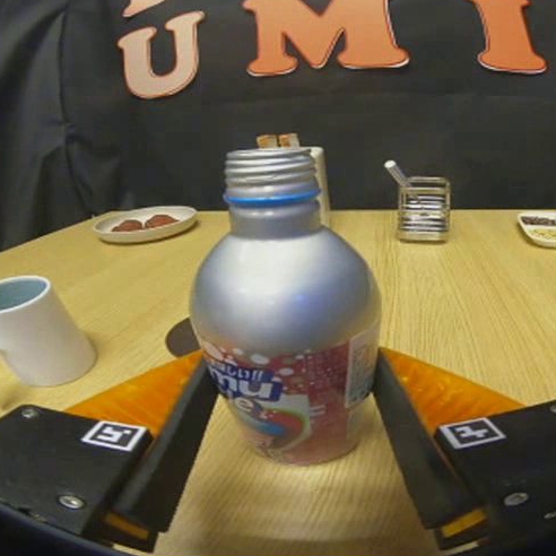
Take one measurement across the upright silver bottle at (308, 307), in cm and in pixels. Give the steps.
True size ≈ 6.2 cm
Edges: (190, 307), (380, 307)
Size in the image = 380 − 190 = 190 px
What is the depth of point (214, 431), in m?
0.19
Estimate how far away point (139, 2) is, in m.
0.81
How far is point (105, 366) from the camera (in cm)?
27.0
